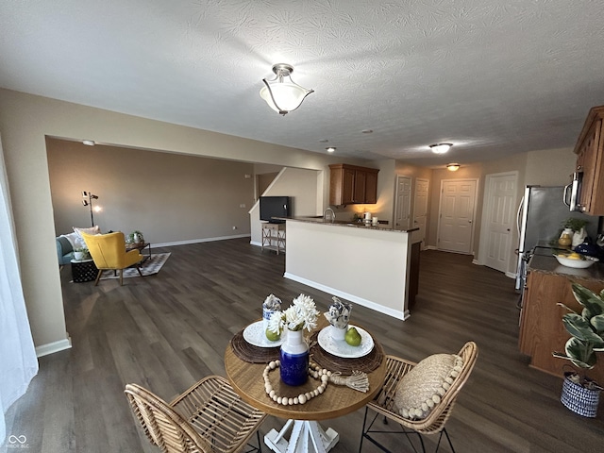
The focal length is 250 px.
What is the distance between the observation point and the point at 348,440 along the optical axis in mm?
1609

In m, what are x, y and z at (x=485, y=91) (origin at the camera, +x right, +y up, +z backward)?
(1.53, 1.13, -2.07)

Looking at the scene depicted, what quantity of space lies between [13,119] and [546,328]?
198 inches

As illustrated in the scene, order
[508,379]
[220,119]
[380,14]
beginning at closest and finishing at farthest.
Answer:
[380,14] → [508,379] → [220,119]

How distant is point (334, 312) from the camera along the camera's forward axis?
1.39 metres

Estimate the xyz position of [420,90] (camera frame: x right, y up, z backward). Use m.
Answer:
(0.99, 1.14, -2.08)

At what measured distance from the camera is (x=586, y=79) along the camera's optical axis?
1.85 metres

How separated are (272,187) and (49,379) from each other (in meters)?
5.94

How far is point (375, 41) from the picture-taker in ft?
4.77

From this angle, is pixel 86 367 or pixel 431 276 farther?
pixel 431 276

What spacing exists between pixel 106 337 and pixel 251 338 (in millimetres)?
2312

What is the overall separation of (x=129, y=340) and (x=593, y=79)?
15.5ft

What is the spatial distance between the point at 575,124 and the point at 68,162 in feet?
30.5

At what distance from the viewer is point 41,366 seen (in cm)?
224

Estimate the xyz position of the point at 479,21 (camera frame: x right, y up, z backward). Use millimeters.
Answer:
(900, 1038, -1257)

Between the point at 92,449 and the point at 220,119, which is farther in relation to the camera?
the point at 220,119

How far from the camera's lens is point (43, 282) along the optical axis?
2391mm

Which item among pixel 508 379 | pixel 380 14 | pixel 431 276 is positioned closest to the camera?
pixel 380 14

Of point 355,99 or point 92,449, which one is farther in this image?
point 355,99

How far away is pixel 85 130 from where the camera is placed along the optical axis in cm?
253

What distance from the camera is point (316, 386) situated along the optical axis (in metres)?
1.15

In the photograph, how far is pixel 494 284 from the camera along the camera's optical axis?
441 cm

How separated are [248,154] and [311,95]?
1.92 meters
